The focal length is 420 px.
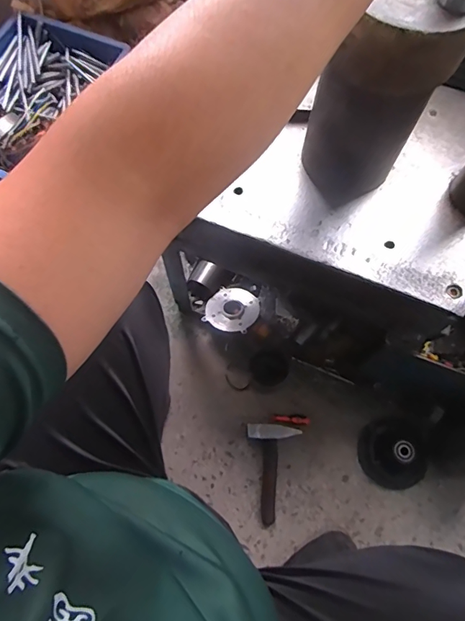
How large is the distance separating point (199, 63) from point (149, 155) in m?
0.051

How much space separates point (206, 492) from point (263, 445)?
0.154m

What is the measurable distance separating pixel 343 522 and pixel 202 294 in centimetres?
57.8

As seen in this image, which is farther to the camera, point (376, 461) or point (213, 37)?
point (376, 461)

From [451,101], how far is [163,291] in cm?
69.8

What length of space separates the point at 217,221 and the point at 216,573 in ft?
1.372

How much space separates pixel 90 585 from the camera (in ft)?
0.839

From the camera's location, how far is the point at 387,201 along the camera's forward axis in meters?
0.615

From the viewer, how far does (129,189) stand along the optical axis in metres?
0.214

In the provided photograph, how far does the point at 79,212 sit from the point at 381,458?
0.880 m

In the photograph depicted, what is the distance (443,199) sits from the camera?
0.614m

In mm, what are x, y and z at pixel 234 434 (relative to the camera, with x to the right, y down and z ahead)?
(4, 274, 936)

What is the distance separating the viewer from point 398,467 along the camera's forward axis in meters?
0.899

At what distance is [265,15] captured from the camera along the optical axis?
22.4cm

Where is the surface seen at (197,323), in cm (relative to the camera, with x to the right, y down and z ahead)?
(-8.3, 3.0, 101.1)

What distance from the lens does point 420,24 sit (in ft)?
1.234

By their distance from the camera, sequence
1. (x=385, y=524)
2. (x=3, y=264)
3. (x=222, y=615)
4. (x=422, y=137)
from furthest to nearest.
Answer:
(x=385, y=524) → (x=422, y=137) → (x=222, y=615) → (x=3, y=264)

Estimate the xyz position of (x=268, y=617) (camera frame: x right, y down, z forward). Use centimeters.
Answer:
(3.5, 29.7, 41.2)

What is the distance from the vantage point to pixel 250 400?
0.953 metres

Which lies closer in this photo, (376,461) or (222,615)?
(222,615)

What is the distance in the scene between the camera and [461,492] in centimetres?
90.6

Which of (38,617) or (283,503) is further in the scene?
(283,503)

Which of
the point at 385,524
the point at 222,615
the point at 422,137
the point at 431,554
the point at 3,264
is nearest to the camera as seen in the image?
the point at 3,264
